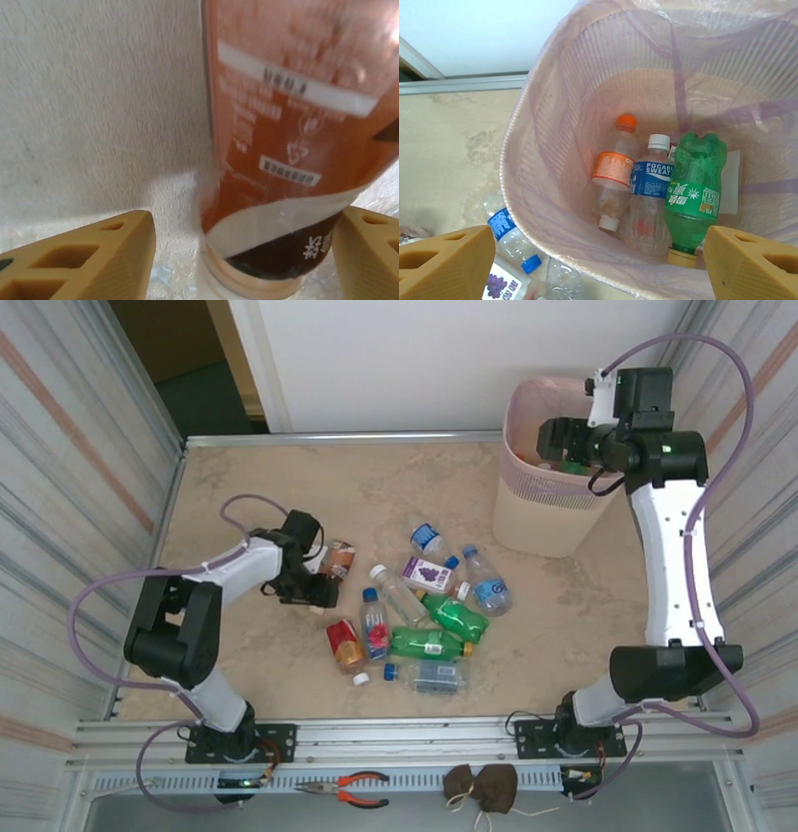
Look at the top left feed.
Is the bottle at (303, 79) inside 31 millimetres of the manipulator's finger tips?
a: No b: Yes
a
